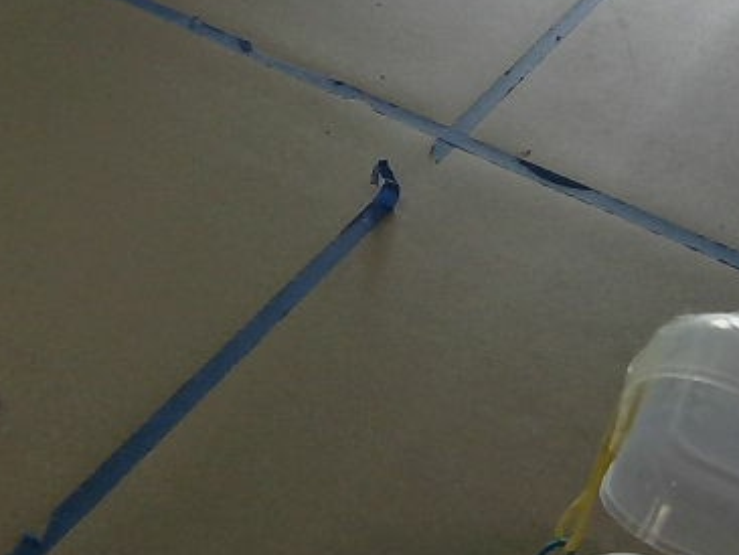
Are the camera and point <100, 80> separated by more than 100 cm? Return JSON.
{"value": false}
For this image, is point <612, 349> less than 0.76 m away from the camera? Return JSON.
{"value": true}
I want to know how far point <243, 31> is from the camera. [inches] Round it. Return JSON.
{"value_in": 21}
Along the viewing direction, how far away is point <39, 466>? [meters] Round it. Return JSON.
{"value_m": 0.35}
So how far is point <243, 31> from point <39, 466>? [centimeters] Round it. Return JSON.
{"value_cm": 29}
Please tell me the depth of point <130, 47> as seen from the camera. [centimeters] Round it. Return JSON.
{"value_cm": 53}
